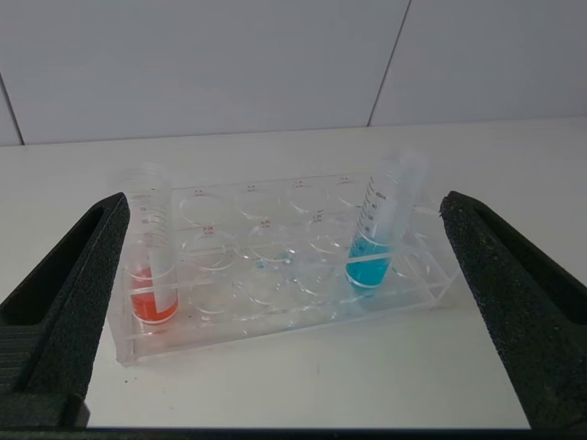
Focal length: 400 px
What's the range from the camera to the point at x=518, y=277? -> roughly 8.8 cm
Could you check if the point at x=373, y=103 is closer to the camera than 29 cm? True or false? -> false
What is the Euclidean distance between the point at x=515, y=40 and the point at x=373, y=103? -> roughly 18.7 cm
